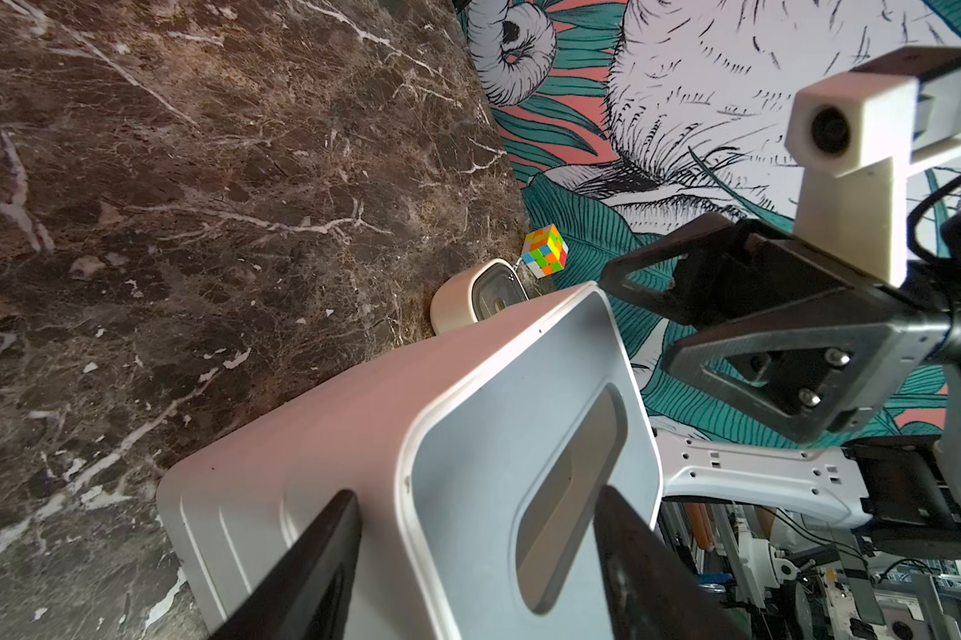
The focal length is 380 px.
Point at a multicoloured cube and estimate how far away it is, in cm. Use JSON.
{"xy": [544, 254], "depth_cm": 63.1}
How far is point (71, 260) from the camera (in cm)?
22.9
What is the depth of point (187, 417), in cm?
25.3
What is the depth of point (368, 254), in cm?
40.4
